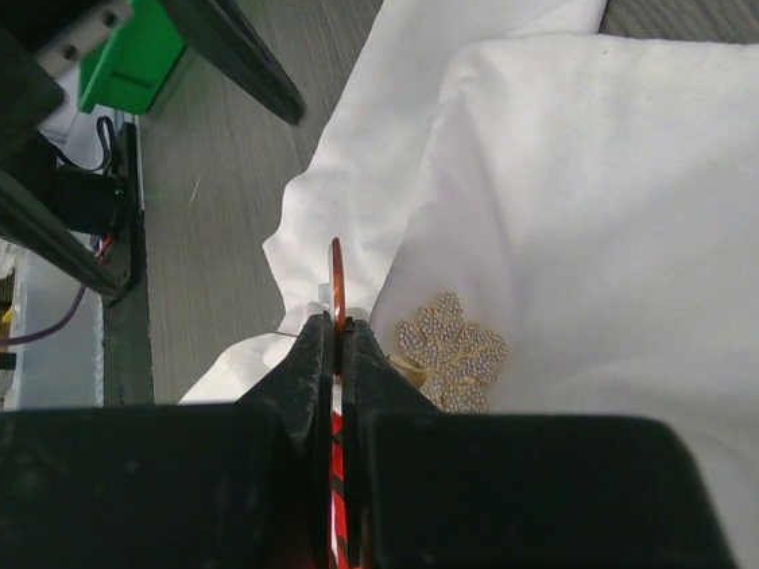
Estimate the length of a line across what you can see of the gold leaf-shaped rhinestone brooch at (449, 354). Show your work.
Real span ≈ 3.6 cm
Endpoints: (411, 318), (485, 387)
Apparent span = √((485 − 411)² + (387 − 318)²) = 101 px
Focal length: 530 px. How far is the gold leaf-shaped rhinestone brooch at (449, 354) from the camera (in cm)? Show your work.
Depth = focal length × real span ÷ apparent span = 530 × 3.6 ÷ 101 = 18.9 cm
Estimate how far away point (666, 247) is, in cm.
15.1
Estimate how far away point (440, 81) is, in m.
0.234
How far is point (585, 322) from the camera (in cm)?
16.6
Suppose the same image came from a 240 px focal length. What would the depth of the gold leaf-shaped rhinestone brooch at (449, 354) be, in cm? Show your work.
Depth = focal length × real span ÷ apparent span = 240 × 3.6 ÷ 101 = 8.6 cm
